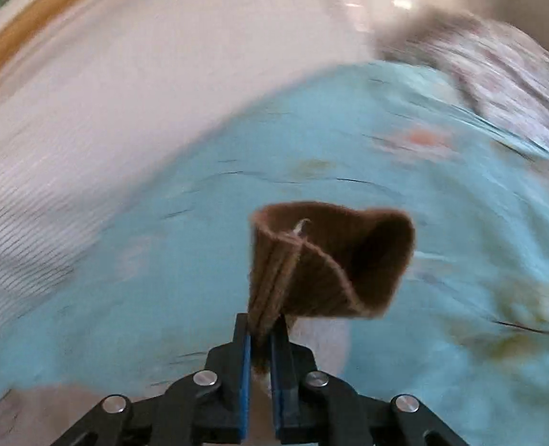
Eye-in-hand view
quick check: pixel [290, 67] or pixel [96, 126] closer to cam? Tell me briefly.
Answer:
Pixel [96, 126] is closer.
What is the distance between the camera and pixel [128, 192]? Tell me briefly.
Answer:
Roughly 45.9 cm from the viewpoint.
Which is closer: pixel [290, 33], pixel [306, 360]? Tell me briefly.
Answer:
That's pixel [306, 360].
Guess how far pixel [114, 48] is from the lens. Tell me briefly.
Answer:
40.6 cm.
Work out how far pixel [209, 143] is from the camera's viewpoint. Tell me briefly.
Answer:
Its depth is about 47.7 cm.
